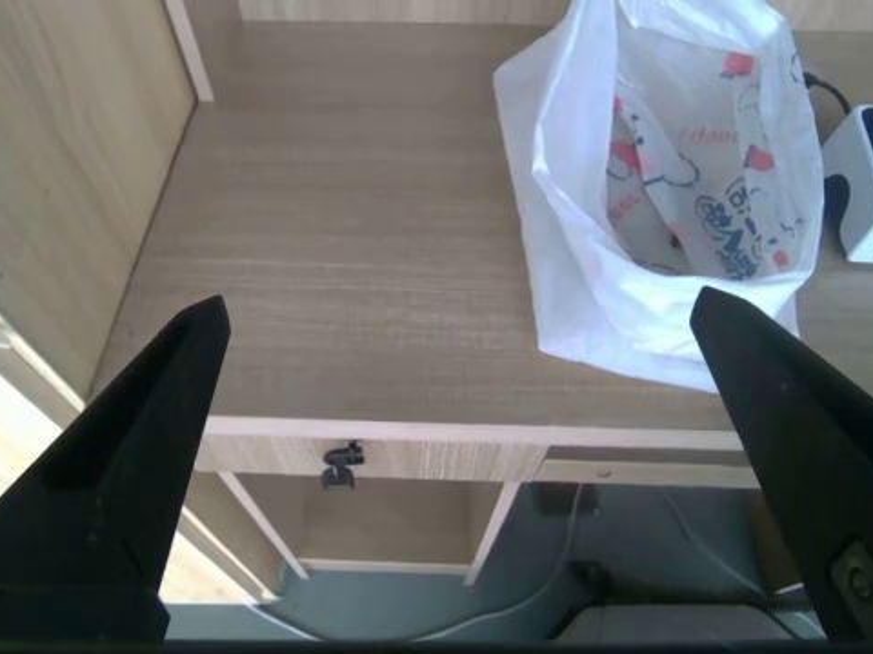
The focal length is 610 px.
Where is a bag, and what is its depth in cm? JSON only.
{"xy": [659, 115], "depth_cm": 51.2}
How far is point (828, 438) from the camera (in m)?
0.086
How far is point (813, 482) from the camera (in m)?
0.089
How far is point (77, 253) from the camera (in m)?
0.377
